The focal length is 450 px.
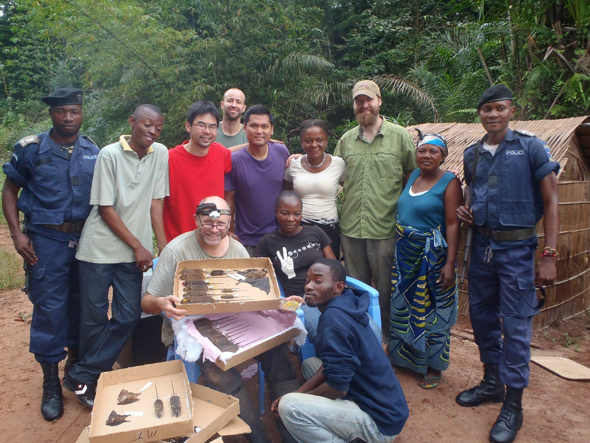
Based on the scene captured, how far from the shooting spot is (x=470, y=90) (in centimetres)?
801

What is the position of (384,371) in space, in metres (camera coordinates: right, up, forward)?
(0.48, -0.80, 2.40)

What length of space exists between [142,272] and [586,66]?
6.19 meters

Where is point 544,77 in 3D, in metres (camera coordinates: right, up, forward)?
(3.50, 2.01, 6.28)

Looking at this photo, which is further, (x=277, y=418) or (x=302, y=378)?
(x=302, y=378)

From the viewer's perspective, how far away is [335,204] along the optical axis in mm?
3812

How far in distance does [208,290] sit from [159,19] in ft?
29.9

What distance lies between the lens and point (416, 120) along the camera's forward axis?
10547 mm

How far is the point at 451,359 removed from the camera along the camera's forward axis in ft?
13.3

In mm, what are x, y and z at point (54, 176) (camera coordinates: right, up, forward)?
(-1673, 314, 3127)

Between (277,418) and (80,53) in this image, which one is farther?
(80,53)

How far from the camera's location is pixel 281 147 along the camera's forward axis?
154 inches

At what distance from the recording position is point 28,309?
539 cm

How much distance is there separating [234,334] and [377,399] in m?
0.89

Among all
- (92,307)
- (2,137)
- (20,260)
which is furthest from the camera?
(2,137)

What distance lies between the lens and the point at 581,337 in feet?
15.8

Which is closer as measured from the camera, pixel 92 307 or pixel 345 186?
pixel 92 307

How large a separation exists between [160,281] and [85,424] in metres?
1.22

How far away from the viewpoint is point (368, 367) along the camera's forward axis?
2.36 metres

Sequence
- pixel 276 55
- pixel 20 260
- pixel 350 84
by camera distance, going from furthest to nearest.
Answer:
pixel 350 84 → pixel 276 55 → pixel 20 260

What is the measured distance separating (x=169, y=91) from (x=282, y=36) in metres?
2.89

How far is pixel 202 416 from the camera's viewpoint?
2.47m

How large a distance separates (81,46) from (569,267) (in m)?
10.0
